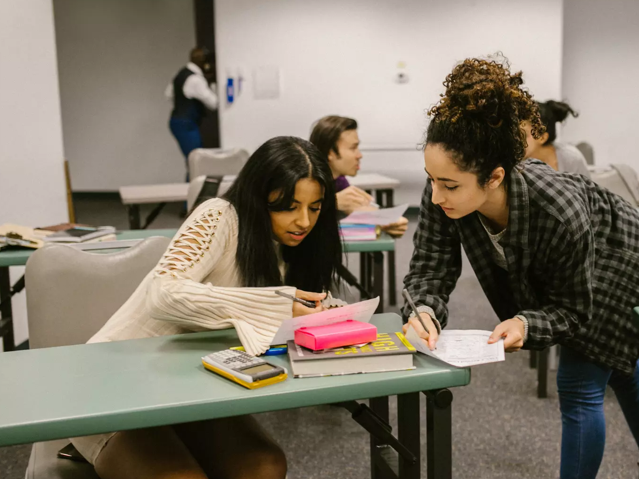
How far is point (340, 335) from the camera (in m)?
1.38
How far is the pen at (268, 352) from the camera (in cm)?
143.4
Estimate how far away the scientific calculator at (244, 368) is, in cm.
130.1
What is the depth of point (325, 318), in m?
1.40
